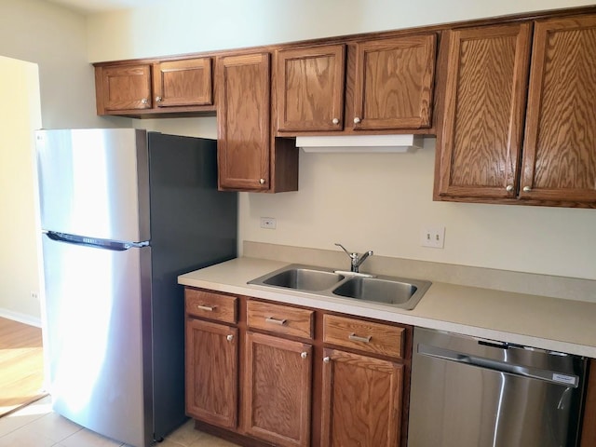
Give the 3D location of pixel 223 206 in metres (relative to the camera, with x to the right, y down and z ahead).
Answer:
(-0.48, -0.11, 2.62)

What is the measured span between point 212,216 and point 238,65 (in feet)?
2.92

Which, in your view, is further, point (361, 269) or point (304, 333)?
point (361, 269)

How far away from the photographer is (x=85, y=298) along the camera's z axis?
2217 millimetres

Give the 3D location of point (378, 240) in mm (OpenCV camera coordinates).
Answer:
(463, 99, 2383)

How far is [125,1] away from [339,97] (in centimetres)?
150

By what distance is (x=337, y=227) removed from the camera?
2.49 metres

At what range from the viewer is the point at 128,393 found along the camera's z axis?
85.1 inches

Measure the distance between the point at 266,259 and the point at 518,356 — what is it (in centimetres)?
157

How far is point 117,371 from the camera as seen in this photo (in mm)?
2172

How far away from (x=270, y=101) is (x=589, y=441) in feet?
6.69

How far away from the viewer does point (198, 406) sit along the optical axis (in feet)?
7.53

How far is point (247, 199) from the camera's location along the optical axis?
2764 millimetres

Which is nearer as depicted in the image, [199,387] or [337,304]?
[337,304]

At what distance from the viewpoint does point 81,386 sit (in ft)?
7.63

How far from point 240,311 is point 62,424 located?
1342 millimetres

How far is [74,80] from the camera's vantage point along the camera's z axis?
2.66m

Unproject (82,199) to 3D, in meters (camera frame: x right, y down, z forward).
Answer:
(-1.11, -0.12, 2.14)

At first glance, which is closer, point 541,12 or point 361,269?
point 541,12

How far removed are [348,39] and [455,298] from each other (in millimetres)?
1363

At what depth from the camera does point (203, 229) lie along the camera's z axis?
2.46 m
